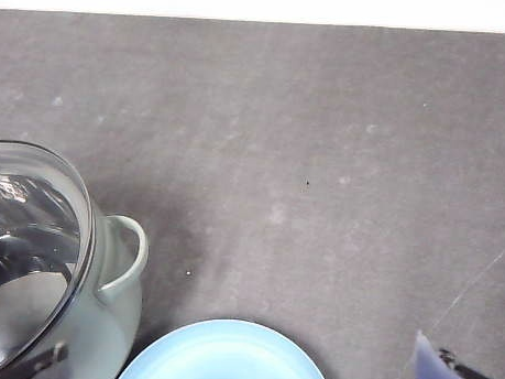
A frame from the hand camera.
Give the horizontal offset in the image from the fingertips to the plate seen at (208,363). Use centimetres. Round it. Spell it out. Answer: Left by three centimetres
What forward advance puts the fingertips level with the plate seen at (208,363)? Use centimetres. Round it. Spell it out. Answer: Twenty-seven centimetres
